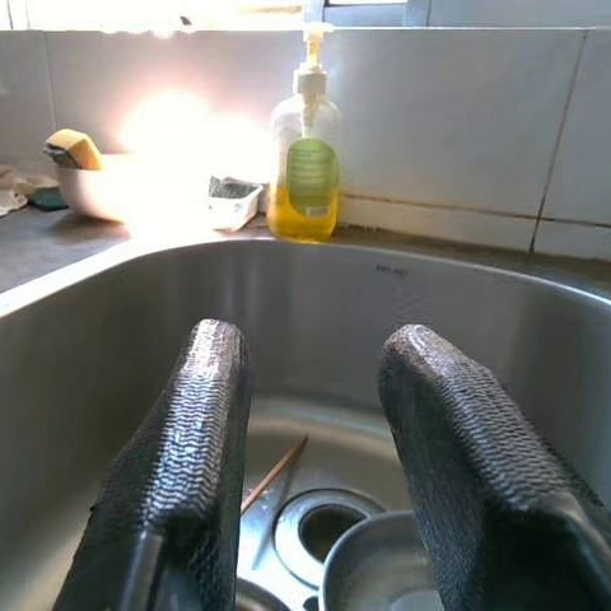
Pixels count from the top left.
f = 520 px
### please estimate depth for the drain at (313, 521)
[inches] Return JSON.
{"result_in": 17.6}

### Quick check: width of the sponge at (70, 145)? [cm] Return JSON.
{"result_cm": 3.2}

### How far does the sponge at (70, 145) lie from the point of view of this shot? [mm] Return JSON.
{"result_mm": 497}

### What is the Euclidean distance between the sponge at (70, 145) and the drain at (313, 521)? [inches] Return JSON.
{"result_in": 16.3}

